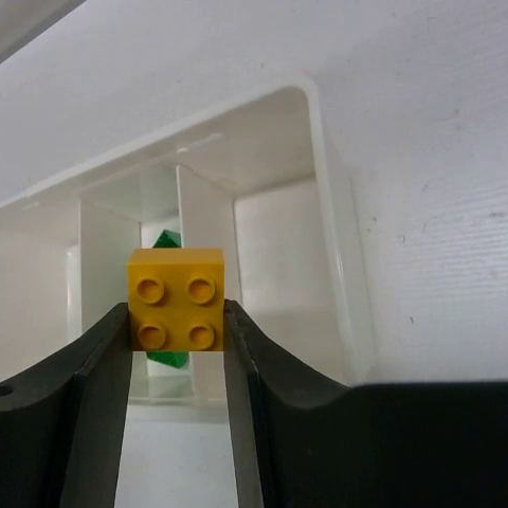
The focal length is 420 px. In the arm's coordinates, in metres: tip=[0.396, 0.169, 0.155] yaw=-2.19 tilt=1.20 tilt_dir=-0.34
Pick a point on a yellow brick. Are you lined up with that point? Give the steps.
Yellow brick: at (176, 285)
Spot straight below the gripper: (179, 311)
Gap right in the picture ≈ 0.010 m
Gap up in the picture ≈ 0.006 m
Picture right, in the arm's axes = (cos(yaw), sin(yaw)) = (cos(-2.19), sin(-2.19)) = (-0.580, -0.814)
Picture up, in the arm's axes = (-sin(yaw), cos(yaw)) = (0.814, -0.580)
Move = gap right × picture right + gap up × picture up = 0.010 × (-0.580, -0.814) + 0.006 × (0.814, -0.580) = (-0.001, -0.012) m
Goal = tip + move = (0.396, 0.169) + (-0.001, -0.012) = (0.395, 0.157) m
Distance to move = √((-0.001)² + (-0.012)²) = 0.012 m
Lined up (within 0.02 m)? 0.012 < 0.02, so yes
